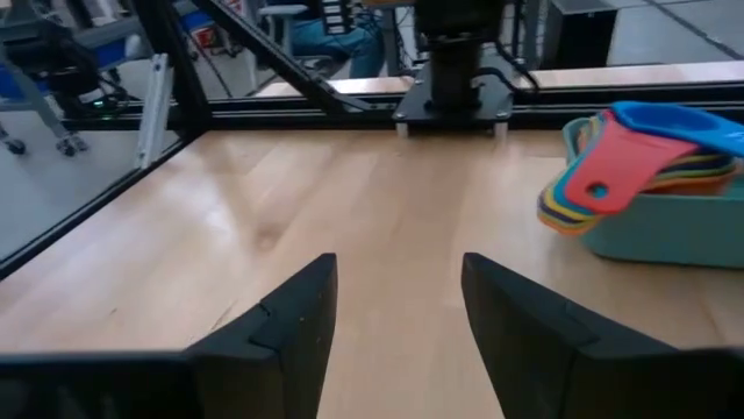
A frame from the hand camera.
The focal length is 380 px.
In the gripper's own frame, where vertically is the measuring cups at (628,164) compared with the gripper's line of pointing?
Up by 0.009 m
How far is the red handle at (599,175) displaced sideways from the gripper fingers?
Right by 0.107 m
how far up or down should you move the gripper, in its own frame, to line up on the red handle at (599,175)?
Up by 0.004 m
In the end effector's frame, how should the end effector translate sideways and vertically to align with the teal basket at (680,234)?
Right by 0.172 m, down by 0.036 m
